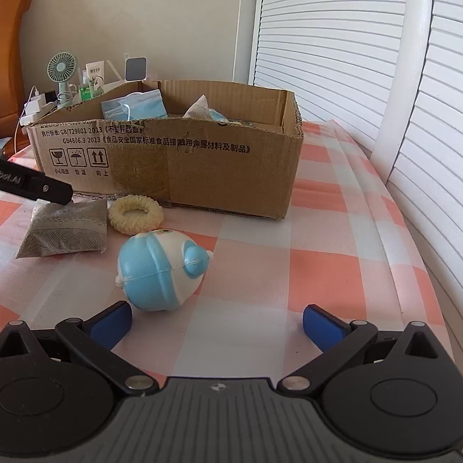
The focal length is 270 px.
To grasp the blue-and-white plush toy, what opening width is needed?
4.5 cm
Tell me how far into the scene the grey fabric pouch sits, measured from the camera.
16.9 cm
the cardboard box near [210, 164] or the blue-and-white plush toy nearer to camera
The blue-and-white plush toy
